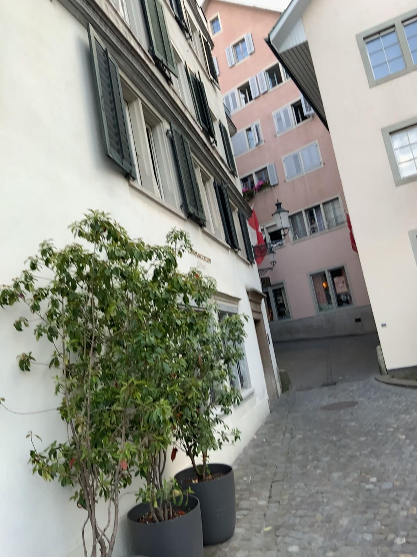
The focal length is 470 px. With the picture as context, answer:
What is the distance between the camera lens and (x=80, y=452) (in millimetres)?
2623

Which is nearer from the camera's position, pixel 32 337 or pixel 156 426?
pixel 156 426

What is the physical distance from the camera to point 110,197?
4484 mm

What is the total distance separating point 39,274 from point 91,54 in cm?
271

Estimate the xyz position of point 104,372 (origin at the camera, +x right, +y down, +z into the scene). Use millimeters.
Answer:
(-621, 562, 2752)

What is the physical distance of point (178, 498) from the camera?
141 inches

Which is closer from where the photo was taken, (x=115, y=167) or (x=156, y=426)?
(x=156, y=426)

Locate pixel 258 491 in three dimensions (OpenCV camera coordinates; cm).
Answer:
(50, 219, 475)

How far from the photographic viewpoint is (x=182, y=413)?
10.6ft

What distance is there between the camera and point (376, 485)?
14.8 feet

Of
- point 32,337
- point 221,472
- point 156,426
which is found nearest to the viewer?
point 156,426

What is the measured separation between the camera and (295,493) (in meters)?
4.58

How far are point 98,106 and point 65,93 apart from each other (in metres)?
0.54

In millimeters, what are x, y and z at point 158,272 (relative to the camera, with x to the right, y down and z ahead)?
(-327, -32, 2996)

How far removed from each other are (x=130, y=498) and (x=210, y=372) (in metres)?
1.05

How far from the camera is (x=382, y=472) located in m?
4.79

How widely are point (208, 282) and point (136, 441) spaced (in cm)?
122

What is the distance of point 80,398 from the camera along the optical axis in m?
2.80

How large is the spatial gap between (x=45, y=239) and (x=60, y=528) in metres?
1.92

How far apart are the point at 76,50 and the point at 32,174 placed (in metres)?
1.74

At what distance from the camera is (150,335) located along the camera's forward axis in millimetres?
2697

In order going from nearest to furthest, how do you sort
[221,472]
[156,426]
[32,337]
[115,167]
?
1. [156,426]
2. [32,337]
3. [221,472]
4. [115,167]
